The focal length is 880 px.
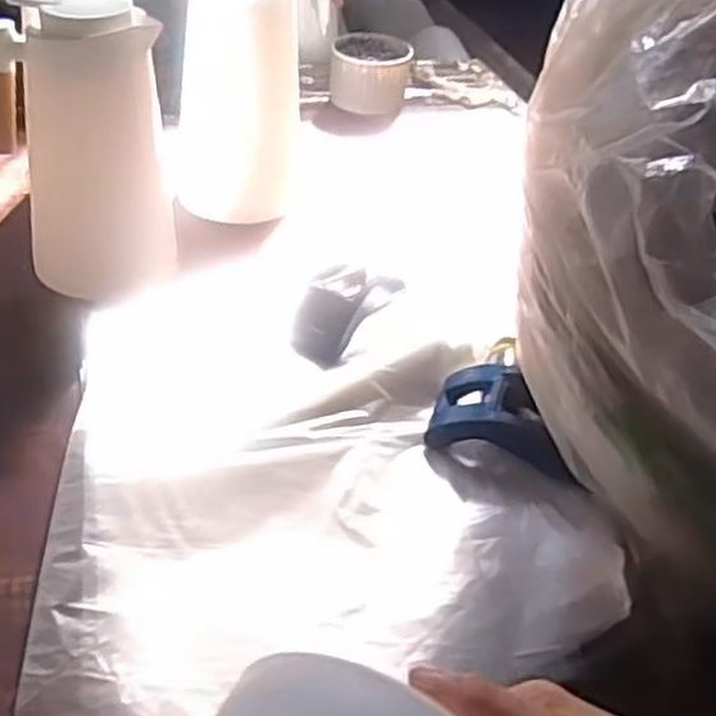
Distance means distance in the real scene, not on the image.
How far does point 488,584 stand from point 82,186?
45.8cm

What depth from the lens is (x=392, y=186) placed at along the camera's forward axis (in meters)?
0.996

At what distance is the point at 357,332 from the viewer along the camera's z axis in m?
0.769

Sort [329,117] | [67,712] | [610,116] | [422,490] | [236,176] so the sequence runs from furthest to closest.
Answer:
[329,117], [236,176], [422,490], [610,116], [67,712]

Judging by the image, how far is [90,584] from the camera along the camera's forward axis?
20.65 inches

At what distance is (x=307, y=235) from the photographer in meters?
0.921

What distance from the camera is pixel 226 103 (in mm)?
862

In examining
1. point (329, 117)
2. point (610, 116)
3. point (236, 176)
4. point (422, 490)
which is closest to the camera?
point (610, 116)

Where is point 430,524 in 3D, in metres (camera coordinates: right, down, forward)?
(0.048, 0.111, 0.610)

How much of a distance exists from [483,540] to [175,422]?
0.231 m

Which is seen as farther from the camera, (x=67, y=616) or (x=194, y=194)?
(x=194, y=194)

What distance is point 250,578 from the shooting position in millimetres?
556

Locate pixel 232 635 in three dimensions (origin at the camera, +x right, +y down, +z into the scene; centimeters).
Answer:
(-7.4, 16.1, 52.1)

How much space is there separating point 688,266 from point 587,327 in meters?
0.065

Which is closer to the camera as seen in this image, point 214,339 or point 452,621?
point 452,621

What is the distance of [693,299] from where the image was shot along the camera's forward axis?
0.485 meters

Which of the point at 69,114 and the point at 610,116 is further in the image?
the point at 69,114

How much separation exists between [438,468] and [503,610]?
118 mm

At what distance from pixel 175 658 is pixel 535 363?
0.283 metres

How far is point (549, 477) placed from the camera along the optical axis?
63.4 cm

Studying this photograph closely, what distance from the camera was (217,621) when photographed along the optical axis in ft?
1.730

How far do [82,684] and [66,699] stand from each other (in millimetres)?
11

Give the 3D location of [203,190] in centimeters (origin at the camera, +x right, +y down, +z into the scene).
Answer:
(-15.9, -17.2, 88.8)
